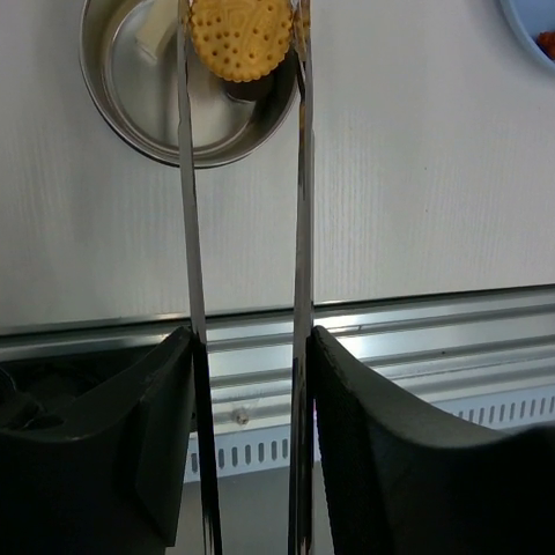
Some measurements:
Is the orange biscuit at (239, 35) less than 60 mm from the gripper's fingertips? Return a boolean. False
What is the separation between the fingertips and the blue plate at (531, 17)? Tell me briefly. Right now, the blue plate at (531, 17) is 345 mm from the gripper tips.
